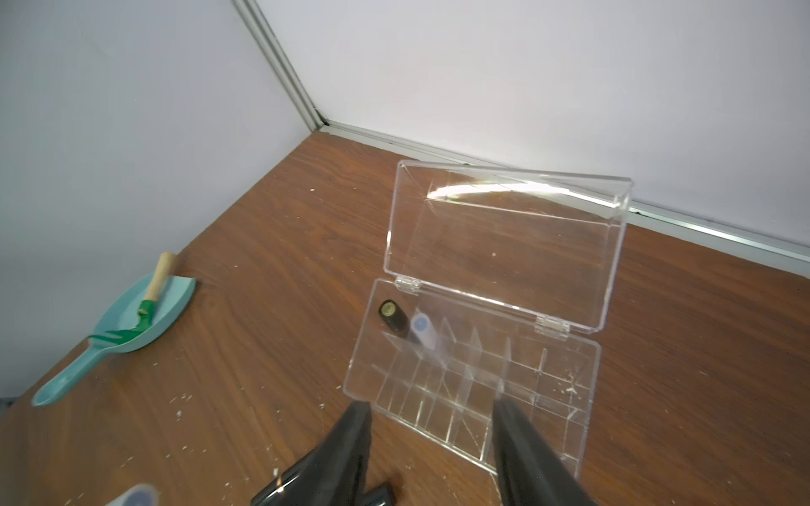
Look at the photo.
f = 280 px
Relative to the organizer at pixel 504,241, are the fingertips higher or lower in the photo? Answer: lower
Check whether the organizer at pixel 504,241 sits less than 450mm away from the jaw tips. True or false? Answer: true
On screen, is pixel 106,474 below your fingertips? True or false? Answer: true
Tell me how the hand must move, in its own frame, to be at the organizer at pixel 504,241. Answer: 110mm to the right, 63mm down, 273mm forward
